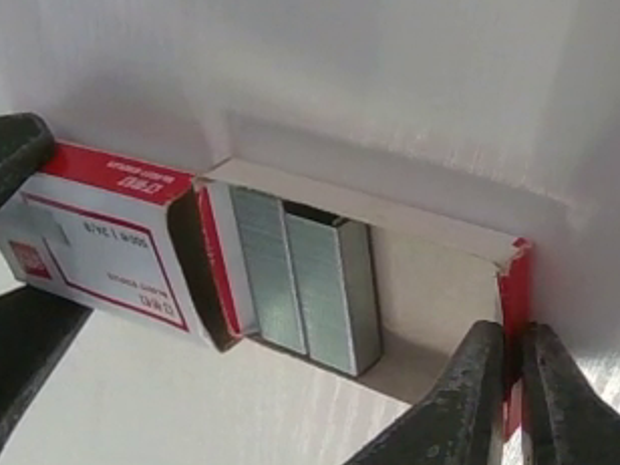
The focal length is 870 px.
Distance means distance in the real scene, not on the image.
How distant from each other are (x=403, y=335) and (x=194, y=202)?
49 mm

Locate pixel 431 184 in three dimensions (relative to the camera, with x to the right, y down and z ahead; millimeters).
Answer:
(21, -8, 146)

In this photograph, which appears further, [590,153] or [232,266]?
[232,266]

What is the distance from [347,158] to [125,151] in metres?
0.06

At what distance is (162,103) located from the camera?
0.608ft

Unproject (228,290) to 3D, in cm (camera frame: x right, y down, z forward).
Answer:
(-1.5, 1.2, 18.1)

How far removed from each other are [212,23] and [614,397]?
98 mm

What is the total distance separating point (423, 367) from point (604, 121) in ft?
0.22

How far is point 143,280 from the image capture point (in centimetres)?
19.6

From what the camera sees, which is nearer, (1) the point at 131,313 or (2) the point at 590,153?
(2) the point at 590,153

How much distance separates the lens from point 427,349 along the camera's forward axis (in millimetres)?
163

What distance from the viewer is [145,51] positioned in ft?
0.59

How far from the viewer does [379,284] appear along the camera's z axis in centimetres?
16.0

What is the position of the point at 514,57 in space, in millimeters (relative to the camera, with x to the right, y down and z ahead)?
(30, -26, 124)

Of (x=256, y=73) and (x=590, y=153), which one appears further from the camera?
(x=256, y=73)

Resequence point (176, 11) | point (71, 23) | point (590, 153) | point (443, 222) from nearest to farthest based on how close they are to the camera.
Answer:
point (590, 153) < point (443, 222) < point (176, 11) < point (71, 23)

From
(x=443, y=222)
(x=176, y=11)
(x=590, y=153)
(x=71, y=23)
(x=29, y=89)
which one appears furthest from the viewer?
(x=29, y=89)

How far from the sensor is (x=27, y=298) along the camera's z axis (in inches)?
9.10

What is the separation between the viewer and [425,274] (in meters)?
0.15

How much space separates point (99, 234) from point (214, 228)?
35 mm

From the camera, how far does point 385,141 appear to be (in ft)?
0.49

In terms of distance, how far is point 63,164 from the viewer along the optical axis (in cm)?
20.2

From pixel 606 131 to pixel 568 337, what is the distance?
40mm
